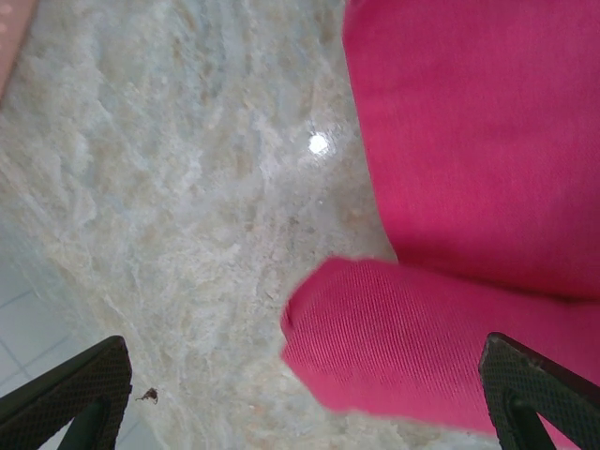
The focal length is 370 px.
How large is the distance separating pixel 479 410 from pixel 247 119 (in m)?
0.198

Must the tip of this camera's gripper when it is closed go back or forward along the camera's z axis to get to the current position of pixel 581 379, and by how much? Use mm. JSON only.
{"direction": "back", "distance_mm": 28}

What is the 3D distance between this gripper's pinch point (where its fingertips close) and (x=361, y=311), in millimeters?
63

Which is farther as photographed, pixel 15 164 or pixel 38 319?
pixel 38 319

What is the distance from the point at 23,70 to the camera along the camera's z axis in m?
0.281

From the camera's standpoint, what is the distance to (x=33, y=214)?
337 mm

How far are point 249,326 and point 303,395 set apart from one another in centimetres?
7.3

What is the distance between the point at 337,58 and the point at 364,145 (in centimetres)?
5.1

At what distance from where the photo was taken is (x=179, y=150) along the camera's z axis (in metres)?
0.260

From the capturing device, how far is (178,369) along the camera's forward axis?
1.128ft

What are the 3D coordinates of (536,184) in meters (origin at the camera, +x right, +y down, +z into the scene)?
(0.114, -0.021, 0.175)

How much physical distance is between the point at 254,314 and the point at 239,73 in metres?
0.175

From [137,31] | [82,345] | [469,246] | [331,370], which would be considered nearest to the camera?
[331,370]

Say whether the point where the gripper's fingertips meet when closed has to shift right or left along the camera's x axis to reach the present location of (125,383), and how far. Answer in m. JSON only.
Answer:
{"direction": "left", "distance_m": 0.046}

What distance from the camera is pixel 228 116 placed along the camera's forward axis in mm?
238

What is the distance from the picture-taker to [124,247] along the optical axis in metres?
0.312

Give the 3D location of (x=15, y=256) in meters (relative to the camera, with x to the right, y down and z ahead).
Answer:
(-0.287, 0.028, 0.368)

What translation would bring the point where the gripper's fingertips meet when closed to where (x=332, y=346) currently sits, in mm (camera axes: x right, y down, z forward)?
(12, 16, 56)

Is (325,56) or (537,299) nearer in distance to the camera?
(537,299)

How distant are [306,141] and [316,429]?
241 millimetres

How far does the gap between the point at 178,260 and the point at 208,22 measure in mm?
173

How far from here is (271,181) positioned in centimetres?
24.4

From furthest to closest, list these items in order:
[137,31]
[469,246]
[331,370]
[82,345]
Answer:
[82,345]
[137,31]
[469,246]
[331,370]

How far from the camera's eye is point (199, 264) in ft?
0.952

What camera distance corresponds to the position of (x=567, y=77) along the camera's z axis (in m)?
0.160

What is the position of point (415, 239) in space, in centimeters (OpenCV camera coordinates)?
(6.5, 0.6, 20.6)

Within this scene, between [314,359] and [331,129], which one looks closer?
[314,359]
